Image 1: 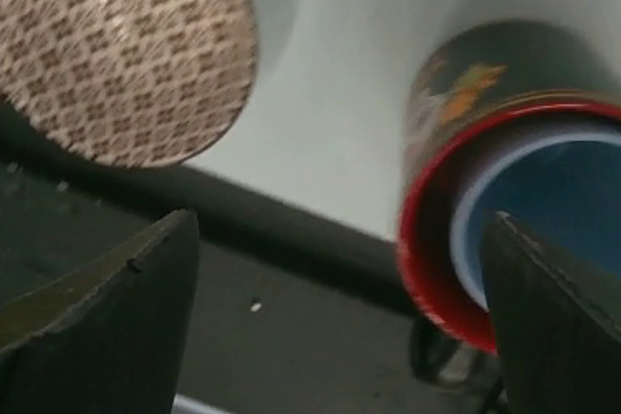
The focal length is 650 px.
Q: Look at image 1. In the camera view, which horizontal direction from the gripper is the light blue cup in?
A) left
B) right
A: B
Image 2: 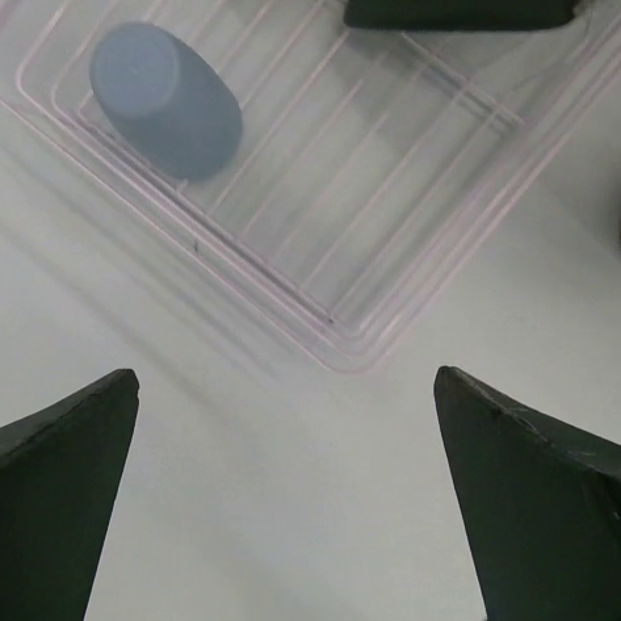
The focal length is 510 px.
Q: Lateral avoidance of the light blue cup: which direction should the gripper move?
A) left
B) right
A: B
